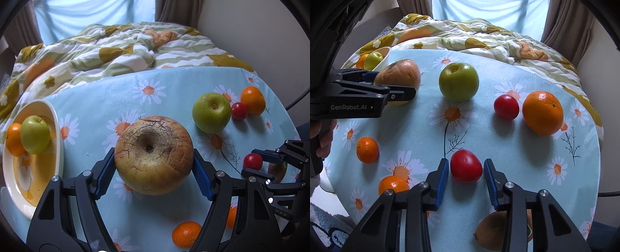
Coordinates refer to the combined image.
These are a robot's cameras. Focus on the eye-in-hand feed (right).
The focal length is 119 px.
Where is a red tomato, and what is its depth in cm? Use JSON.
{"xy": [466, 166], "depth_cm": 10.4}
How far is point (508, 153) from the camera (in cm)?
13.2
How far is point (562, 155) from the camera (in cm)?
12.6
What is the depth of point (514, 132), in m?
0.142
